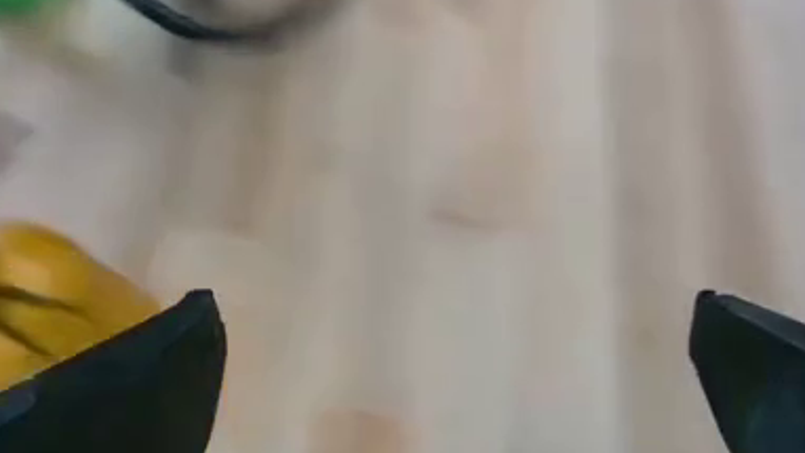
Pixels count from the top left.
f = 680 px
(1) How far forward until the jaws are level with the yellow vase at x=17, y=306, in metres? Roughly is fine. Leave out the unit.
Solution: 0.11
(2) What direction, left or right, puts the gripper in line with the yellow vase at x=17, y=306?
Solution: left
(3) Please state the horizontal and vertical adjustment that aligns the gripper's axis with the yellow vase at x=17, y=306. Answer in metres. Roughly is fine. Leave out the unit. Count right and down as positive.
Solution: (-0.14, 0.06)
